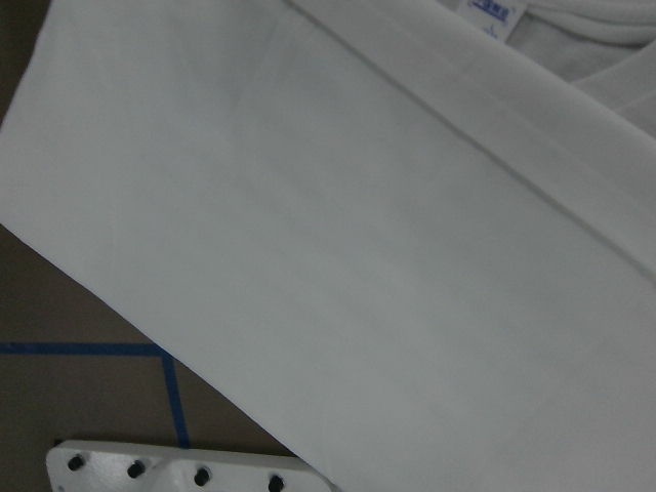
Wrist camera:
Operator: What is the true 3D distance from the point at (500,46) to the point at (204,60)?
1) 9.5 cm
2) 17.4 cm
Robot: 2) 17.4 cm
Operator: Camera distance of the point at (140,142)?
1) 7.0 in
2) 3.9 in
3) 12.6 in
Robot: 3) 12.6 in
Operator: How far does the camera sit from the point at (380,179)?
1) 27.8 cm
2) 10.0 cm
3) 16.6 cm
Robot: 1) 27.8 cm
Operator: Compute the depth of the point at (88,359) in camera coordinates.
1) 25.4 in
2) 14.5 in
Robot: 2) 14.5 in
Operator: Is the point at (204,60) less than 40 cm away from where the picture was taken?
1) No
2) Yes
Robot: 2) Yes
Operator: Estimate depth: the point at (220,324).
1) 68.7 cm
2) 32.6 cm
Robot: 2) 32.6 cm
